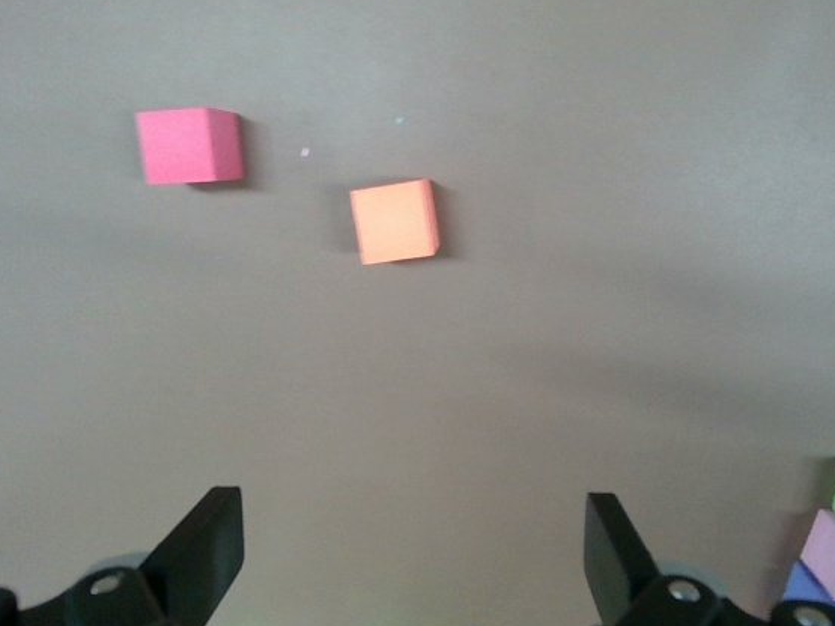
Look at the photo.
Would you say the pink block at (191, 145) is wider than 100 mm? no
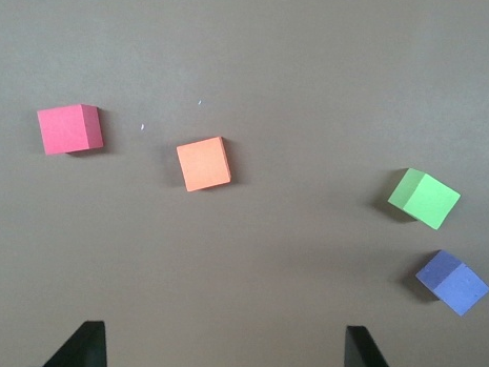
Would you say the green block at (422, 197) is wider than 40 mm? yes
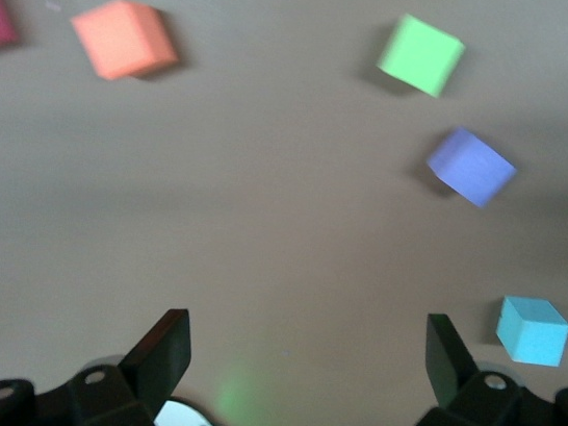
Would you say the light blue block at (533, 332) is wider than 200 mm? no
